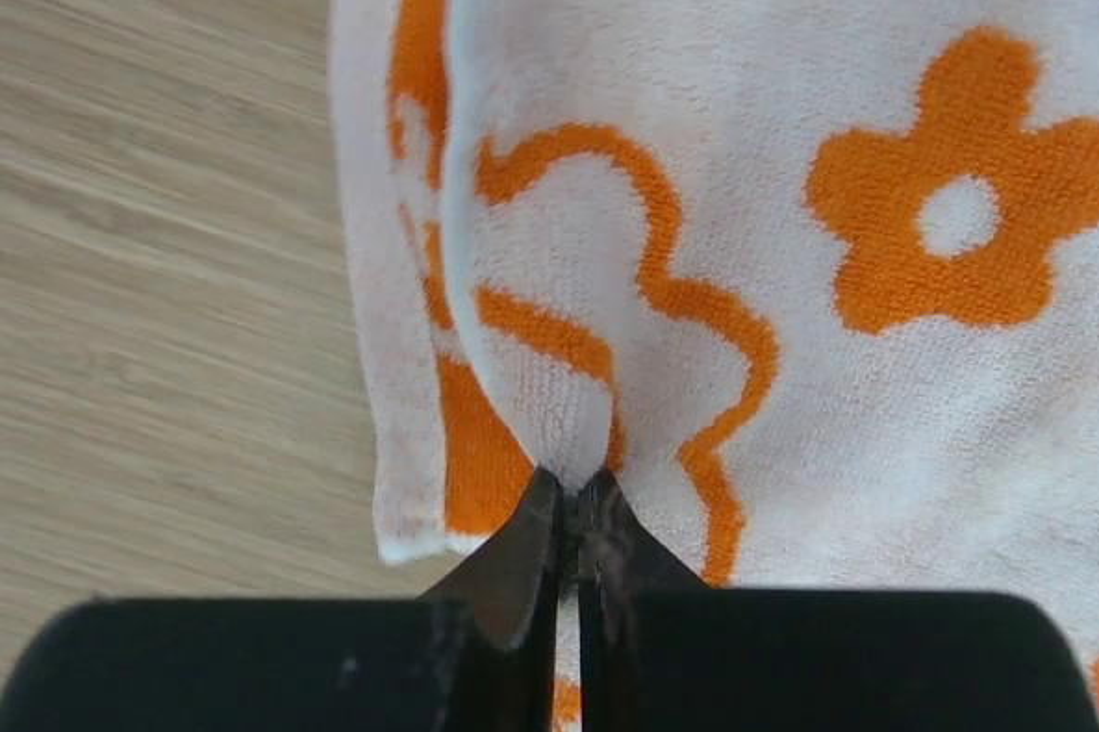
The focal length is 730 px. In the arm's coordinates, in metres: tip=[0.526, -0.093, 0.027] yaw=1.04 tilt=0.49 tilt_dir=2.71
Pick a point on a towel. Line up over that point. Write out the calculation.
Towel: pixel (775, 228)
Where the gripper would land: (580, 462)
Error right in the picture ≈ 0.036 m
Error up in the picture ≈ 0.050 m
Picture right, in the arm's axes = (cos(yaw), sin(yaw)) = (cos(1.04), sin(1.04)) = (0.506, 0.862)
Picture up, in the arm's axes = (-sin(yaw), cos(yaw)) = (-0.862, 0.506)
Move = error right × picture right + error up × picture up = 0.036 × (0.506, 0.862) + 0.050 × (-0.862, 0.506) = (-0.025, 0.056) m
New position = tip + move = (0.526, -0.093) + (-0.025, 0.056) = (0.501, -0.037) m
Length of the move = √((-0.025)² + 0.056²) = 0.061 m
Lined up before moving (within 0.02 m)? 0.061 ≥ 0.02, so no
